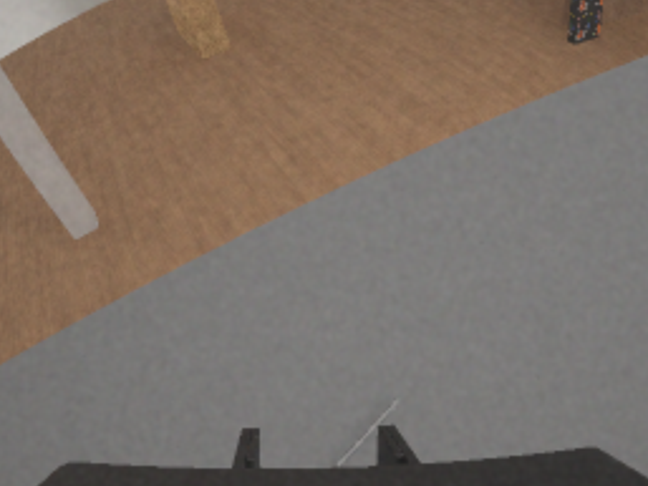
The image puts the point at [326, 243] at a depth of 327 millimeters.
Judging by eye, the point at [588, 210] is 312 millimeters from the camera.
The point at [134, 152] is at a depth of 2013 millimeters.
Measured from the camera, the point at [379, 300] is 291 millimeters away.
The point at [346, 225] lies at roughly 335 millimeters from the camera.
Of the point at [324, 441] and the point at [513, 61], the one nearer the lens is the point at [324, 441].
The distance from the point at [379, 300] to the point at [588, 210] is 158 millimeters.
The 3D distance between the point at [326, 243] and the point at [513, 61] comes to 2029 millimeters.
